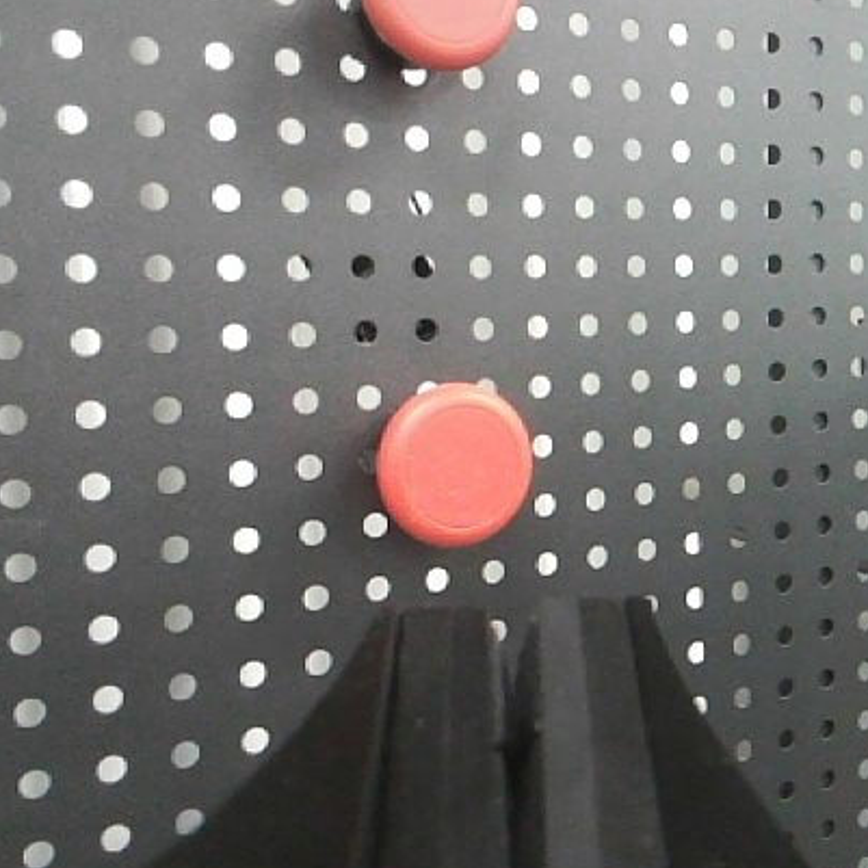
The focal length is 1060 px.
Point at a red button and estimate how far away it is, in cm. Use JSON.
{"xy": [455, 462], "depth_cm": 25.4}
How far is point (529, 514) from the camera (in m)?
0.29
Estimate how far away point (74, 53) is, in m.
0.23
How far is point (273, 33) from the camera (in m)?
0.25
